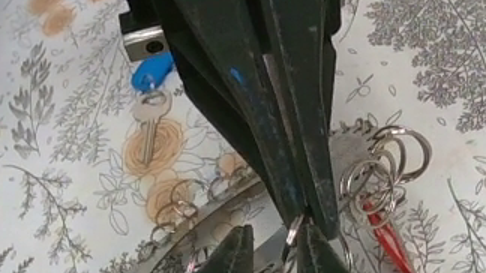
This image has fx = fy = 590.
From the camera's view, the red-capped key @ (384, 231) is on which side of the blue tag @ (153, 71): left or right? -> right
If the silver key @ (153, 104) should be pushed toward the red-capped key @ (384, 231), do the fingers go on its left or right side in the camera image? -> left
